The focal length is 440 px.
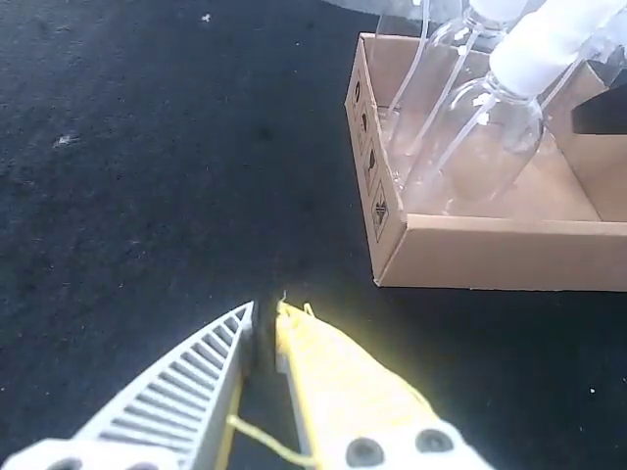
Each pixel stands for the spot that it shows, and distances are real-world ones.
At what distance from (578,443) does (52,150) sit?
29.9cm

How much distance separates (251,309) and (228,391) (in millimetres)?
29

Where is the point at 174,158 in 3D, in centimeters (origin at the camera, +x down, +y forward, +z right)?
(-4.2, 25.9, -7.4)

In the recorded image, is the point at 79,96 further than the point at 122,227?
Yes

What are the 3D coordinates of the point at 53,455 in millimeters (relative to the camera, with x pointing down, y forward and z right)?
(35, 70, -39)

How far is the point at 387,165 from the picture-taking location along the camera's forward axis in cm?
21.2

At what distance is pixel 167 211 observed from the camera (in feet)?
0.772

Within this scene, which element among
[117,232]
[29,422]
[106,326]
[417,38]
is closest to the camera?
[29,422]

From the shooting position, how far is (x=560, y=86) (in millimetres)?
310

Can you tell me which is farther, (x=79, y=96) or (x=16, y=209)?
(x=79, y=96)

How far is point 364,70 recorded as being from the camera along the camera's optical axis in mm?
263

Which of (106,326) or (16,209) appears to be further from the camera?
(16,209)

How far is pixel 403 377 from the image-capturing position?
199mm

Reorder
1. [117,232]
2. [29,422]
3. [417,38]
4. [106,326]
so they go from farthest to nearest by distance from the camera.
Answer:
1. [417,38]
2. [117,232]
3. [106,326]
4. [29,422]

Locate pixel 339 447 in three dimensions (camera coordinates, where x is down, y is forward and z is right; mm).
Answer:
(37, 77, 6)

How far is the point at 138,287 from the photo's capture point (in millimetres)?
207

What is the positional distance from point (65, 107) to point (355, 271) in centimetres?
20.2

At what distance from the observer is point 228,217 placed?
0.783 feet

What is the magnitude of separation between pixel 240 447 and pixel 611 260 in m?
0.193

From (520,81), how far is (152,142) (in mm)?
198

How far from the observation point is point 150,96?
0.289m

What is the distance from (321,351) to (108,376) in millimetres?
115

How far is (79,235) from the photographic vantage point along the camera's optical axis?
22.0cm
